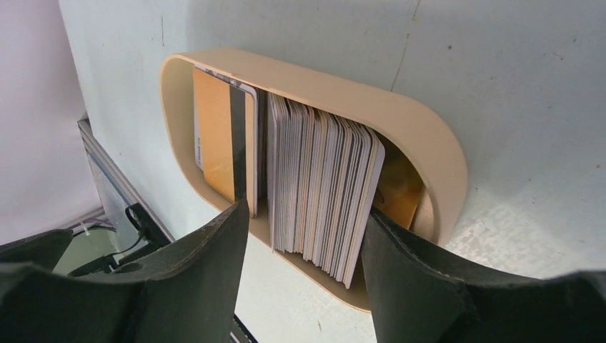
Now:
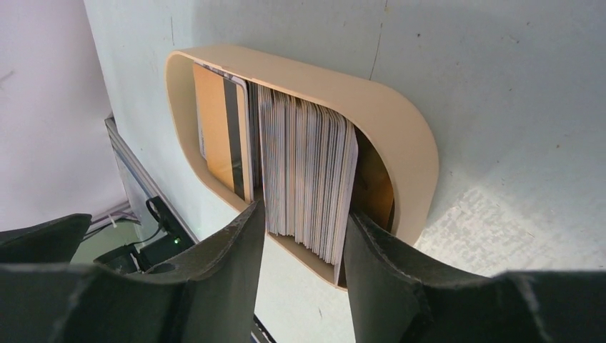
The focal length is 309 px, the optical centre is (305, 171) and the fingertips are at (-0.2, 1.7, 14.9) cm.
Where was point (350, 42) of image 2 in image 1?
[371, 51]
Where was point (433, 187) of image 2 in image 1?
[461, 201]
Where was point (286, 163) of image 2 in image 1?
[299, 177]
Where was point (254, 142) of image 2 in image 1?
[262, 153]
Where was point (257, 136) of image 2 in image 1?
[266, 147]
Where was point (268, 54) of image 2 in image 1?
[277, 60]
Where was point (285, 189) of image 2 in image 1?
[296, 204]
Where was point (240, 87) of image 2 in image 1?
[249, 95]
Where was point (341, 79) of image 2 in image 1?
[365, 91]
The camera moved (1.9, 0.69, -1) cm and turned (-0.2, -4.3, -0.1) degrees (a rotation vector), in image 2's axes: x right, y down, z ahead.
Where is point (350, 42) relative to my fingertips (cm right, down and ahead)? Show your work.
In image 1: (371, 51)
Lens distortion: small
With the camera's turn undone = (371, 51) rotated by (0.2, 4.3, 0.1) degrees = (396, 48)
Disparity in x = 396 - 350 = 46 px
Pixels from centre = 396 - 305 = 91 px
Depth = (focal length * move right - pixels from centre * move ahead) / disparity = (309 * 1.9 - 91 * (-1)) / 46 = (587.1 - (-91)) / 46 = 678.1 / 46 = 14.7 cm
Right of the camera = (x - centre x) * depth / focal length = (350 - 305) * 14.7 / 309 = 2.1 cm
Down from the camera = (y - centre y) * depth / focal length = (42 - 171) * 14.7 / 309 = -6.1 cm
From the fingertips = (right, down, depth) - fingertips = (2.1, -6.1, 14.7) - (-0.2, 1.7, 14.9) = (2.3, -7.8, -0.2) cm
Between the fingers? no
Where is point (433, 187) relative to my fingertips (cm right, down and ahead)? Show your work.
In image 1: (461, 201)
Lens distortion: small
With the camera's turn undone = (461, 201) rotated by (0.2, 4.3, 0.1) degrees = (491, 201)
Disparity in x = 491 - 433 = 58 px
Pixels from centre = 491 - 305 = 186 px
Depth = (focal length * move right - pixels from centre * move ahead) / disparity = (309 * 1.9 - 186 * (-1)) / 58 = (587.1 - (-186)) / 58 = 773.1 / 58 = 13.3 cm
Right of the camera = (x - centre x) * depth / focal length = (433 - 305) * 13.3 / 309 = 5.5 cm
Down from the camera = (y - centre y) * depth / focal length = (187 - 171) * 13.3 / 309 = 0.7 cm
From the fingertips = (right, down, depth) - fingertips = (5.5, 0.7, 13.3) - (-0.2, 1.7, 14.9) = (5.7, -1.0, -1.6) cm
Between the fingers? no
